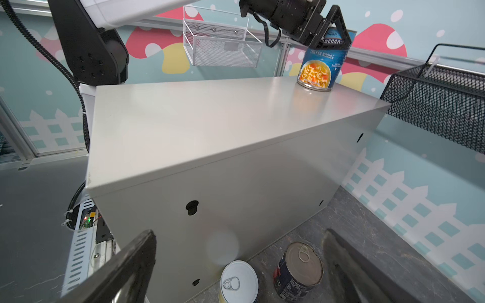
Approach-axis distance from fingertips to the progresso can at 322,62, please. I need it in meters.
0.336
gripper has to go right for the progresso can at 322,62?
yep
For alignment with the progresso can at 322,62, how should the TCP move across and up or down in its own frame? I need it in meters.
right by 0.186 / up by 0.071
